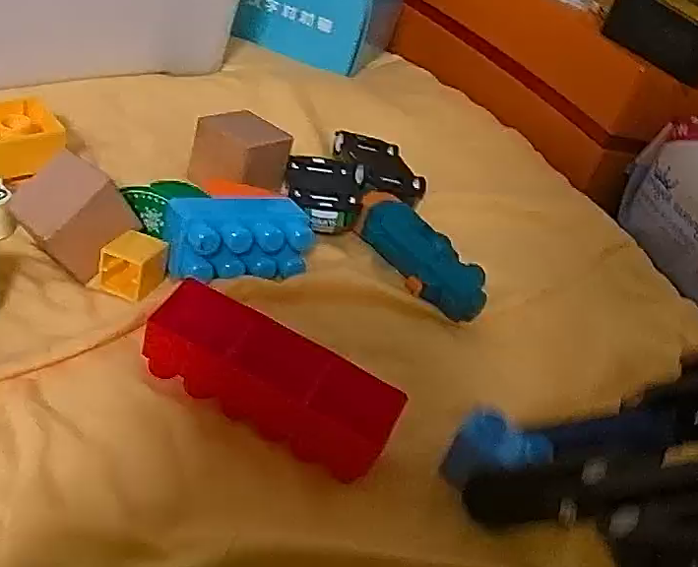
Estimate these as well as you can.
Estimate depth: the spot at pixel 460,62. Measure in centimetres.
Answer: 49.6
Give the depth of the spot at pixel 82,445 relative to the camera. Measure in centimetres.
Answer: 18.3
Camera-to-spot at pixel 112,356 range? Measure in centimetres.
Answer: 21.2
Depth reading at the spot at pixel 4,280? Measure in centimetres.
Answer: 22.7
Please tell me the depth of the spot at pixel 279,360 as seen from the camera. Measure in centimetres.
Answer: 20.4
